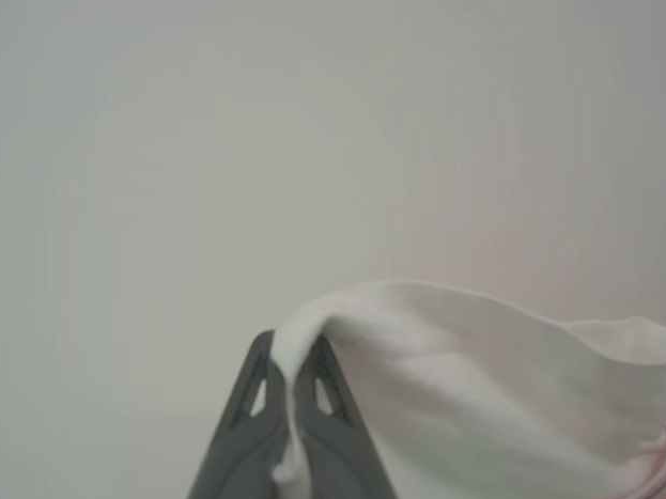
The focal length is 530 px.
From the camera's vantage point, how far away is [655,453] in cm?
19.5

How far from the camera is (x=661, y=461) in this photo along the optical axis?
7.67 inches

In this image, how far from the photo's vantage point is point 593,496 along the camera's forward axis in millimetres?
181

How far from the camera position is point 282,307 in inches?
8.60
